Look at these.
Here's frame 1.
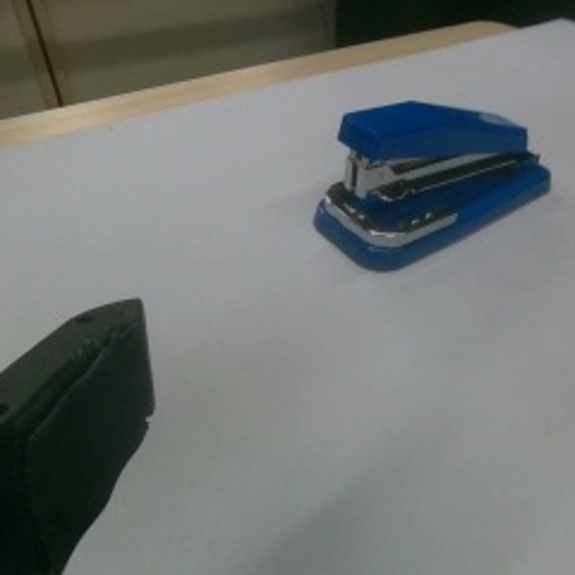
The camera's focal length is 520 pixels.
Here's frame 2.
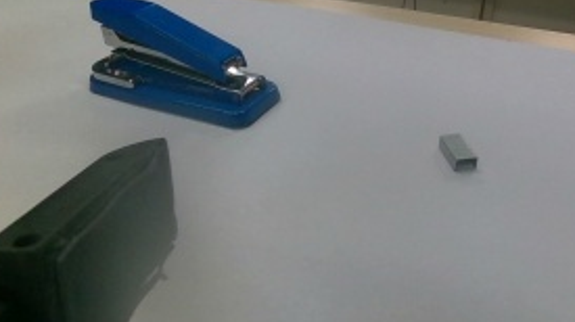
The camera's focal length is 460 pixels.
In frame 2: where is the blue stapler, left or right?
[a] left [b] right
a
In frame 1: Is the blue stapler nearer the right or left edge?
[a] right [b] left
a
